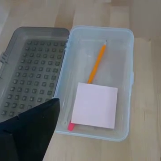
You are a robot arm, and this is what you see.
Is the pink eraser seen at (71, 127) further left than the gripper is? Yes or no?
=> Yes.
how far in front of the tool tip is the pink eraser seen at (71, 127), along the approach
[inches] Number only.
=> 4.7
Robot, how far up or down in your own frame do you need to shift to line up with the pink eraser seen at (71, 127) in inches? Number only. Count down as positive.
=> +4.3
